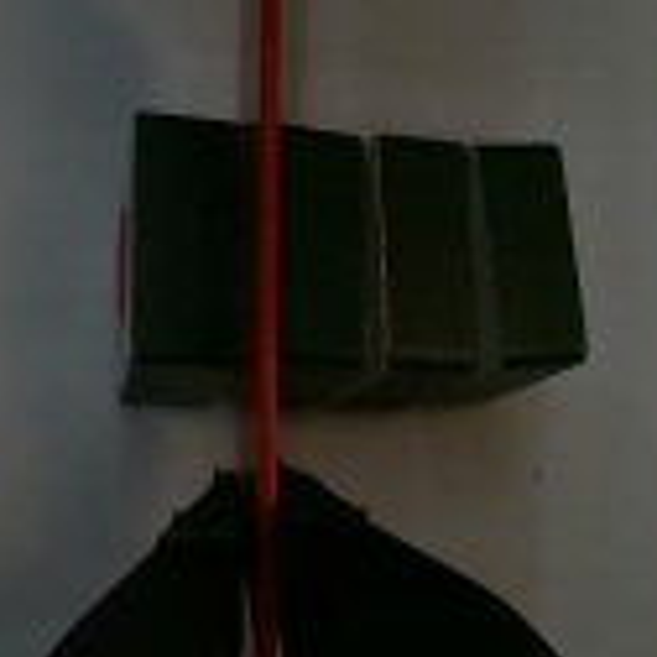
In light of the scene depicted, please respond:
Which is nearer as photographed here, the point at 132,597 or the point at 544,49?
the point at 132,597

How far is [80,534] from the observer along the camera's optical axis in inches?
6.25

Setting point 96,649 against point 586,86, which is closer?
point 96,649

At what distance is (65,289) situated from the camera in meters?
0.168

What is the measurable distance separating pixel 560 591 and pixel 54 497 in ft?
0.374

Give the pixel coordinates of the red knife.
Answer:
(268, 18)

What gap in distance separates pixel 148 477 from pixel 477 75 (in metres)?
0.113

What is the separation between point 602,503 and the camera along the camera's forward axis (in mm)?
196

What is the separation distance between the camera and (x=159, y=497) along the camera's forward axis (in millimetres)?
165

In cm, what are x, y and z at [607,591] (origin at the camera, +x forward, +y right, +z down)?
(19.2, 6.4, 4.6)

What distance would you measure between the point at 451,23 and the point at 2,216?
0.384ft

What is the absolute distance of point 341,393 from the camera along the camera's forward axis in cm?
16.5

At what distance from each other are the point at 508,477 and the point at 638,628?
40 millimetres

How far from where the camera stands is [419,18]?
20.9 cm

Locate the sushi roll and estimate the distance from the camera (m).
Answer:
[351, 263], 0.151 m

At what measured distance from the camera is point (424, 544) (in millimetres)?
181

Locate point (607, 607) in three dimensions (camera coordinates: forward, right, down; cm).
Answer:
(19.1, 6.4, 4.8)

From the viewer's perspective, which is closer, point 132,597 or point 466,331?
point 132,597

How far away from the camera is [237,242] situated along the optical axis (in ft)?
0.484
